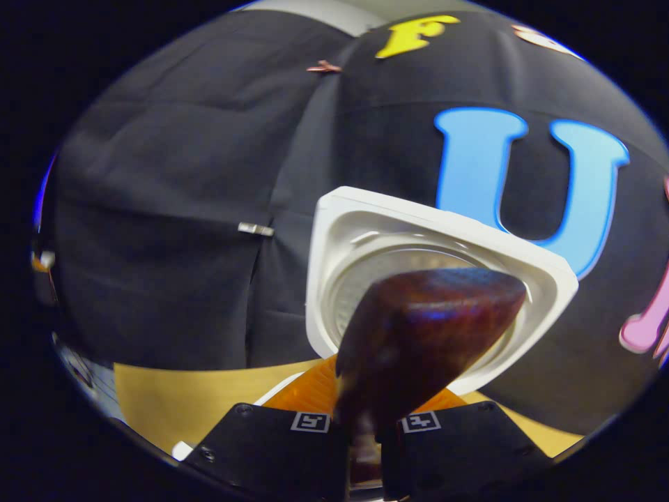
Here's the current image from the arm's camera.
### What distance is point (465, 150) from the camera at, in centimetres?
Somewhere near 27.1 centimetres.

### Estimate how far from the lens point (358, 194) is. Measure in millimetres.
I'd estimate 167 millimetres.

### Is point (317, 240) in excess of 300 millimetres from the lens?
nope

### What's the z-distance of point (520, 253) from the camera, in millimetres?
It's 119 millimetres away.

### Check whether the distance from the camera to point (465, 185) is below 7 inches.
nope

